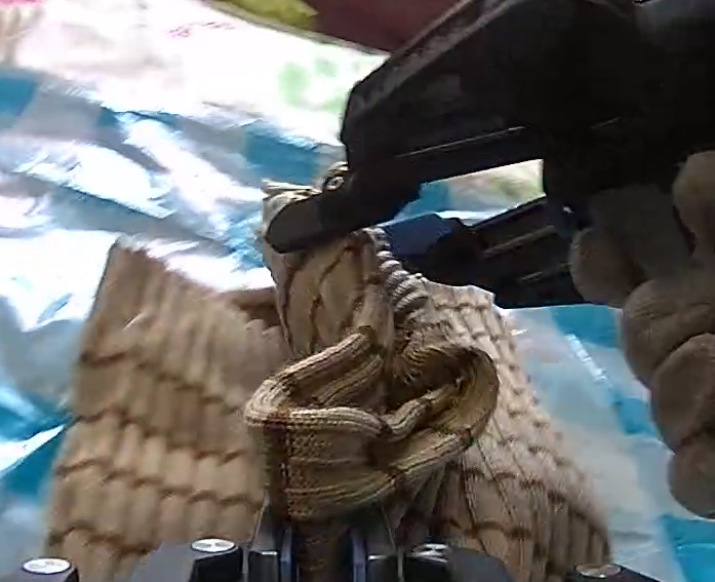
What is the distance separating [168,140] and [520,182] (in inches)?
12.98

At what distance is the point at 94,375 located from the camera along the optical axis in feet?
0.921

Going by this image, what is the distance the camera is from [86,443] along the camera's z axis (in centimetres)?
25.1

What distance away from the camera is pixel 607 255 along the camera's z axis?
0.200 metres

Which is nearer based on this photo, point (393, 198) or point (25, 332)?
point (393, 198)

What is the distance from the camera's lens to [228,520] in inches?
9.49

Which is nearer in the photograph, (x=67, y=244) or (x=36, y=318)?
(x=36, y=318)

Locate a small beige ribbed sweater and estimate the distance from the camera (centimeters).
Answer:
(160,397), 27.8 centimeters

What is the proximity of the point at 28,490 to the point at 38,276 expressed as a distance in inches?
5.29

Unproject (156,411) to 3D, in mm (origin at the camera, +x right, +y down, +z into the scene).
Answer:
(-74, 44, 272)

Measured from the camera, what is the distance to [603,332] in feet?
1.684

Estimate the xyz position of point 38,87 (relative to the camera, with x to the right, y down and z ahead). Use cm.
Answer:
(-24.3, -15.9, 54.0)

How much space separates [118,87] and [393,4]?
1.690 meters

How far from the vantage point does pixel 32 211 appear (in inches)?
15.26

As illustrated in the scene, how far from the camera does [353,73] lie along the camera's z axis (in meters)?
1.040

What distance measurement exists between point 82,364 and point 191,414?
0.160 feet

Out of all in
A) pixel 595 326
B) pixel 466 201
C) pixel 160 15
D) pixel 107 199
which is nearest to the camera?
pixel 107 199

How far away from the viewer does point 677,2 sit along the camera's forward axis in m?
0.164
